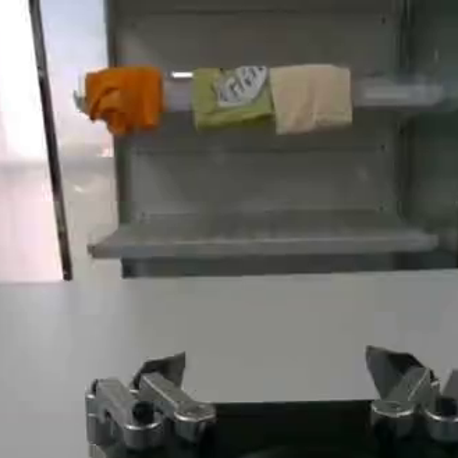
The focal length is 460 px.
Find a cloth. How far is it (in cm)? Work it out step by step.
Position in the image: (313, 85)
Edge pixels: (273, 101), (351, 95)
Size in the image = √((351 - 273)² + (101 - 95)²) = 78 px
Physical size ≈ 18.7 cm
Depth = focal length · physical size / size in the image = 460 · 18.7 / 78 = 110.3 cm
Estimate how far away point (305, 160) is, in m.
1.496
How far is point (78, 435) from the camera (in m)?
0.299
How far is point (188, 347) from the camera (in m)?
0.428
